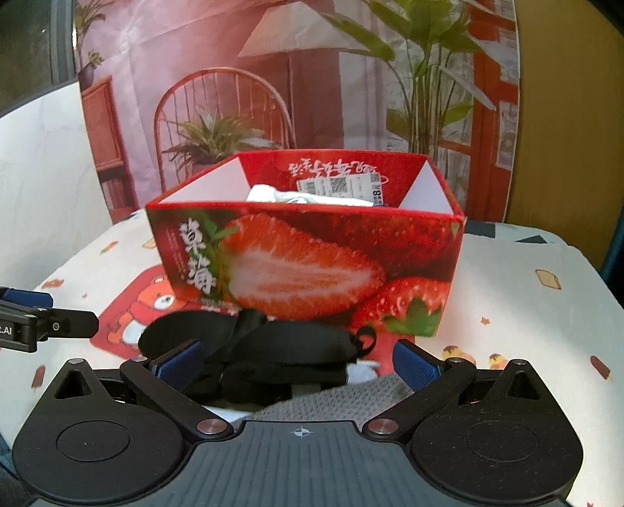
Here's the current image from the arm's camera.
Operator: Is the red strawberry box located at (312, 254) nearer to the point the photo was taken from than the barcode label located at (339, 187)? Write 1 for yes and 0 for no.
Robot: 1
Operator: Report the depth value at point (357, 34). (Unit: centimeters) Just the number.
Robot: 42.8
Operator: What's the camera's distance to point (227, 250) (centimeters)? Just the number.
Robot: 27.7
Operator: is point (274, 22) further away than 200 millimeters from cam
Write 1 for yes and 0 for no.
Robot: 1
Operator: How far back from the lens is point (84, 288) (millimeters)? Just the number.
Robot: 393
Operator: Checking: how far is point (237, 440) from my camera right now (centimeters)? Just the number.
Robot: 5.3
